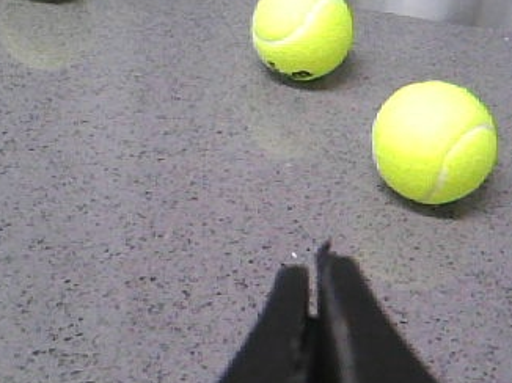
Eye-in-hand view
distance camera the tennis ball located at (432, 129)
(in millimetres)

397 mm.

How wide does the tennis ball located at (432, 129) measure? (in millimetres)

64 mm.

